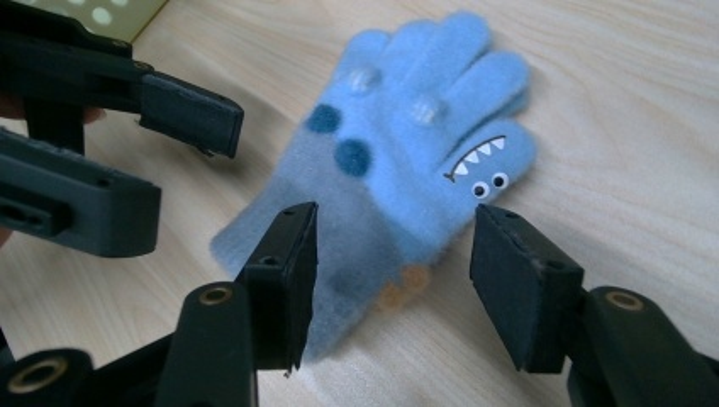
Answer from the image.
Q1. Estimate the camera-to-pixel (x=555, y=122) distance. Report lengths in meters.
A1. approx. 0.133 m

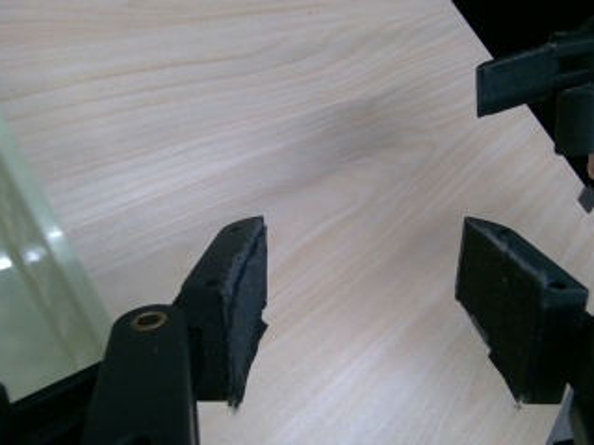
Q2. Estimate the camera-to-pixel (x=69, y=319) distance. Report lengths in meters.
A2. approx. 0.152 m

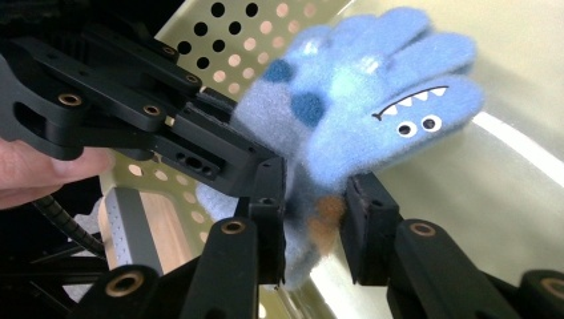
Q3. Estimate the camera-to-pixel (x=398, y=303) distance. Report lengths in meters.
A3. approx. 0.063 m

